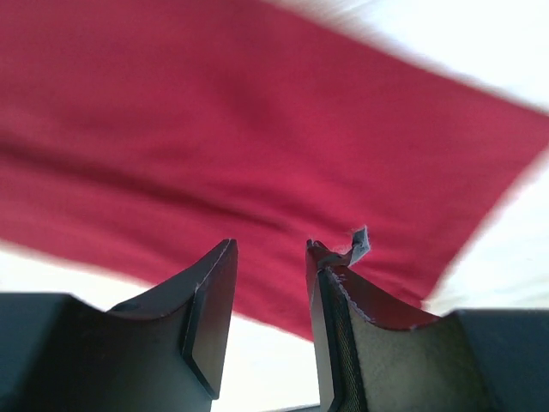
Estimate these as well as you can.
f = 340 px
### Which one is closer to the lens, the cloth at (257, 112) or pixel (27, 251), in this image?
cloth at (257, 112)

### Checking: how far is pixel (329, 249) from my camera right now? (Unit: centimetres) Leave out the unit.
26.0

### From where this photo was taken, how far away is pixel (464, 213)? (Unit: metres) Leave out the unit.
0.235

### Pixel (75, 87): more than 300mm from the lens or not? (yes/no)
no

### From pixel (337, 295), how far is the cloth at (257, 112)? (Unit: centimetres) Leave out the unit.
14.9

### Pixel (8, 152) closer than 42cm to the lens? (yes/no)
yes

